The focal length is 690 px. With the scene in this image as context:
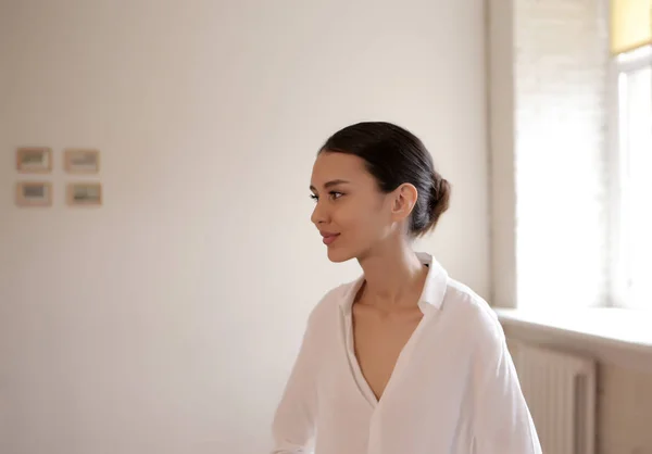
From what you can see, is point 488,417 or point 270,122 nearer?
point 488,417

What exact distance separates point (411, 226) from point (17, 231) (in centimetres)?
181

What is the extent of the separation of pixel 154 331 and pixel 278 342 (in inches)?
20.0

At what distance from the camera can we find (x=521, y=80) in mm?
3021

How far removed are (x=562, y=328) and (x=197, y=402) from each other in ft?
4.76

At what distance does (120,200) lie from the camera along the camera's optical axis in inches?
106

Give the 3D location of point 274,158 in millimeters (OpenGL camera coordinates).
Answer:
(-216, 289, -2873)

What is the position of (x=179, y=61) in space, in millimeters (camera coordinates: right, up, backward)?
(-590, 669, -2768)

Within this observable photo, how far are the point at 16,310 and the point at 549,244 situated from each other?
221 cm

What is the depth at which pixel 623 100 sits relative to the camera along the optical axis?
3045 mm

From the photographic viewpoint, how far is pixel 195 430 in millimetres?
2770

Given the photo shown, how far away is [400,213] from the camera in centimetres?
132

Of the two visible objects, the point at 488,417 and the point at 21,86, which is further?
the point at 21,86

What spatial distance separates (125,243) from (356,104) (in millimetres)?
1143

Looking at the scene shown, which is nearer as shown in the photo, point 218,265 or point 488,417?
point 488,417

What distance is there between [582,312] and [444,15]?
146 cm

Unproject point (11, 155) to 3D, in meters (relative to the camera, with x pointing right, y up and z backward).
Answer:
(-1.19, 0.27, -2.60)

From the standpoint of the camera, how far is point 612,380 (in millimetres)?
2449

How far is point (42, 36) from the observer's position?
8.59 feet

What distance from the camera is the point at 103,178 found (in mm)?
2682

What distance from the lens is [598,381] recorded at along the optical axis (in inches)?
98.4
